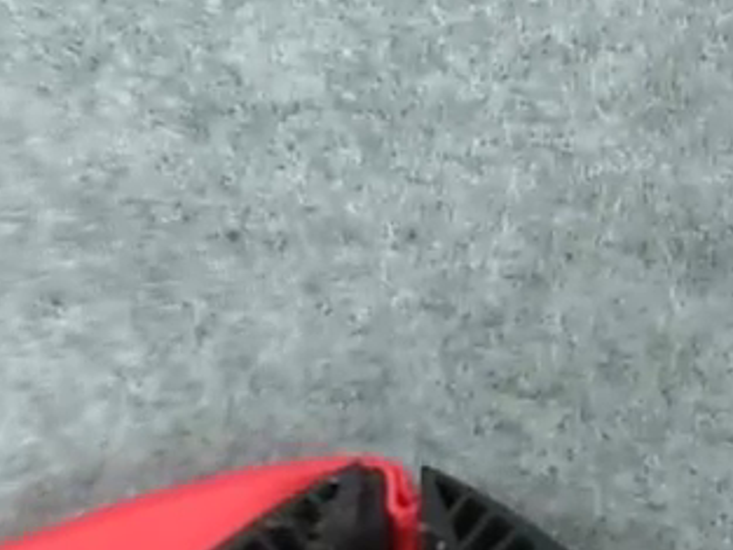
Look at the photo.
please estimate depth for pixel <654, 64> 16.5 cm
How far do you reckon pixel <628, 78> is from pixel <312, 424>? 7.2 cm
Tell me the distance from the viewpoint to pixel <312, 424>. 15.2 cm
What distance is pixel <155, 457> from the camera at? 15.1 cm
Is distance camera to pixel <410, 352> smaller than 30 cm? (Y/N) Y
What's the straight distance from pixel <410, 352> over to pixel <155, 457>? 3.9 cm
